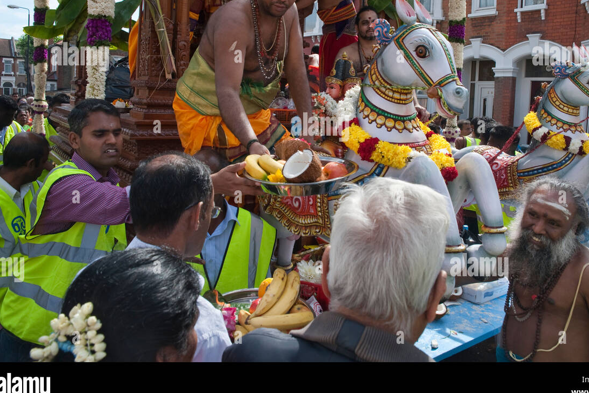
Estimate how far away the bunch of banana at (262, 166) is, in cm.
256.8
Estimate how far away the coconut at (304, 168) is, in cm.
250.6
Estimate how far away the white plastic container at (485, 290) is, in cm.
358.6
